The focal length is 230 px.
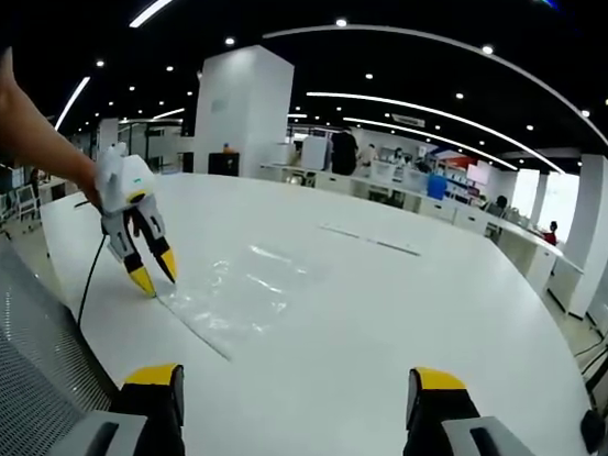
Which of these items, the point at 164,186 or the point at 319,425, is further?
the point at 164,186

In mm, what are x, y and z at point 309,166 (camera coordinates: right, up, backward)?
(67, 716, -2653)

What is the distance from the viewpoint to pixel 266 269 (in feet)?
1.273

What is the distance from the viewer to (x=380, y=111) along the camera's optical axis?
16.196 ft

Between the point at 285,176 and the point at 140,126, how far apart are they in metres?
4.748

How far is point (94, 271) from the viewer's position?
0.949ft

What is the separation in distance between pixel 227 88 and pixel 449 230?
3069mm

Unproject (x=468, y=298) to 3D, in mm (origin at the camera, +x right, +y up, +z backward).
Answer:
(335, -128, -370)

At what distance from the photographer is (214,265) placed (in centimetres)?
38.1

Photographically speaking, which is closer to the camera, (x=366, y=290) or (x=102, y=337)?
(x=102, y=337)

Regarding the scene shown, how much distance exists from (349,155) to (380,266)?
2423mm

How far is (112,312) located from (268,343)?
21.9cm

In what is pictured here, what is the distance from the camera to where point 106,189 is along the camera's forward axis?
197mm

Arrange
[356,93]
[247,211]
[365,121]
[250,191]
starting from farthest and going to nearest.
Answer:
[365,121] > [356,93] > [250,191] > [247,211]

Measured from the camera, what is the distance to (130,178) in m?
0.214

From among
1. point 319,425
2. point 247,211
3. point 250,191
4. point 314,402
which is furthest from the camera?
point 250,191

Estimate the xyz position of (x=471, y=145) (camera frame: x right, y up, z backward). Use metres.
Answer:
(4.375, 2.334, -4.749)

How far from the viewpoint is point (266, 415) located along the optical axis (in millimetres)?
147

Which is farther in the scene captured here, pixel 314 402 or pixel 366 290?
pixel 366 290

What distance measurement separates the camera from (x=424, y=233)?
0.757 meters

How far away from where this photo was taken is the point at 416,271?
45.5 centimetres

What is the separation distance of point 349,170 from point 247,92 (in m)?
1.609

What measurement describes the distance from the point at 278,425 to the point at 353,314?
7.41 inches
